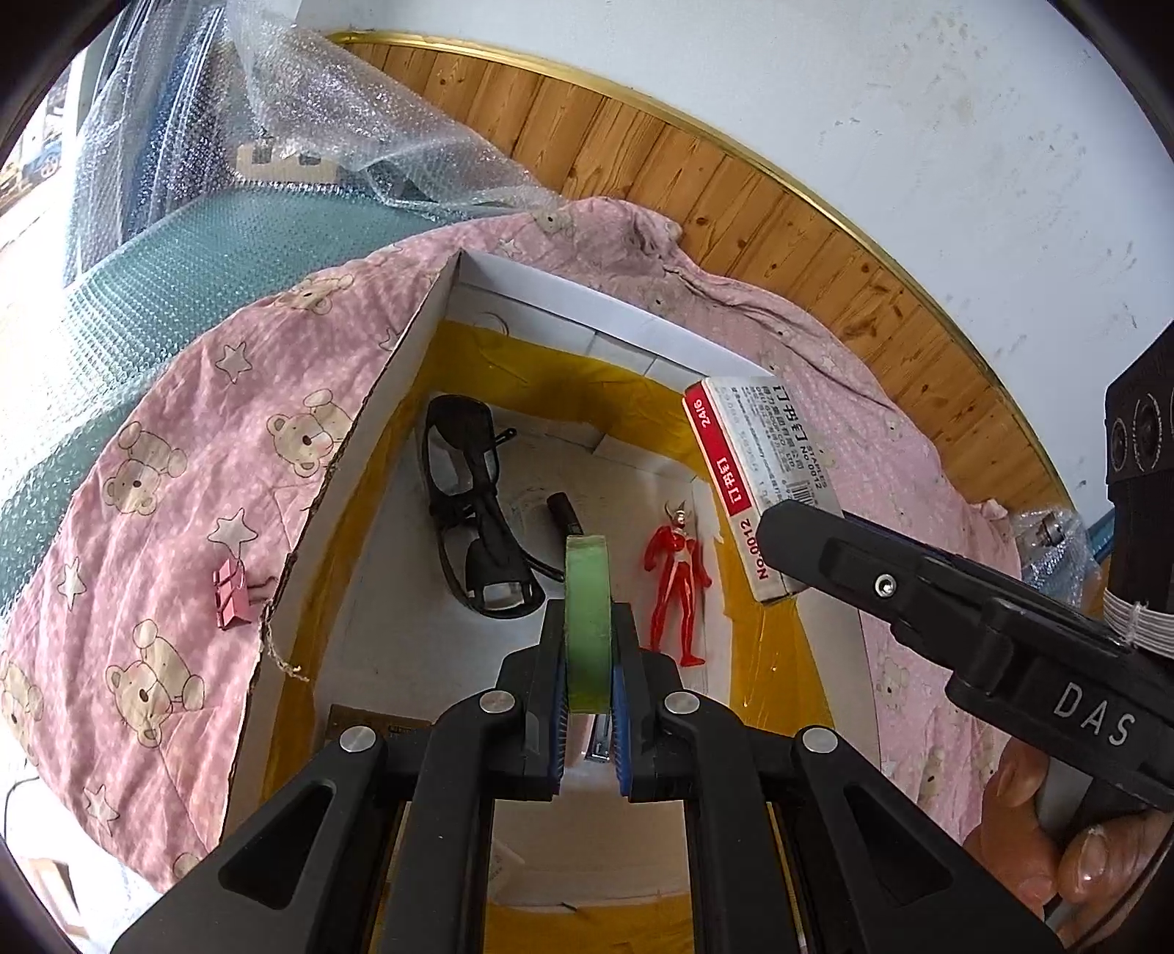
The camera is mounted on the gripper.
Prompt: need width of the green tape roll at <588, 584>
Use m.
Response: I'd estimate 0.010 m.

Prompt: How far is the green tape roll at <588, 584> from me, looking through this camera (m)?
Response: 0.102 m, roughly.

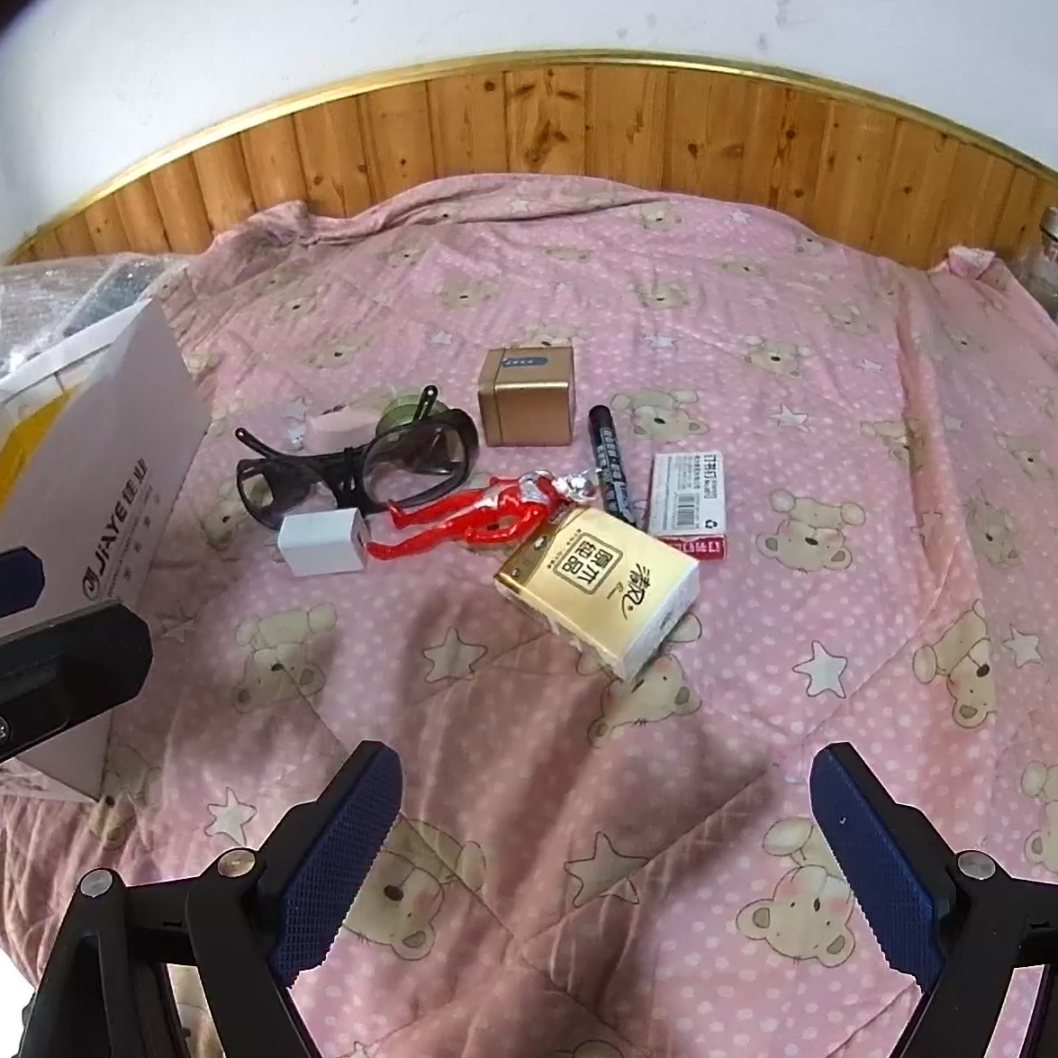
Prompt: need width of the gold carton at <606, 584>
Use m.
Response: I'd estimate 0.075 m.

Prompt: How far is the red-and-white small box at <686, 486> from me, looking through this camera (m)?
Response: 0.279 m, roughly.

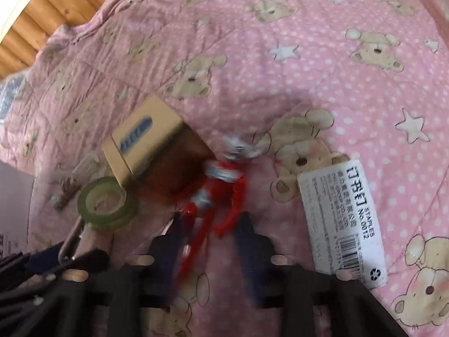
Prompt: need width of the box at <155, 154>
Use m.
Response: I'd estimate 0.049 m.

Prompt: How far is the box at <155, 154> from me, looking through this camera (m)?
Response: 0.116 m, roughly.

